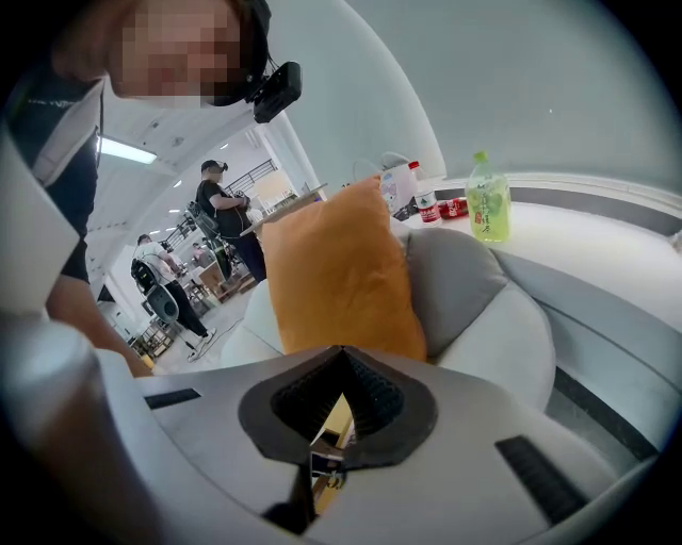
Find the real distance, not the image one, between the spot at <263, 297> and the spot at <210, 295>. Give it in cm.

366.3

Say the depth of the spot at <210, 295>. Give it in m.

2.981

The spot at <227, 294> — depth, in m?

2.985

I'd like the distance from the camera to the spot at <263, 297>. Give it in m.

0.517

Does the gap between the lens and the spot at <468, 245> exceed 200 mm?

Yes.

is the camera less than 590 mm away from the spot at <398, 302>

Yes.

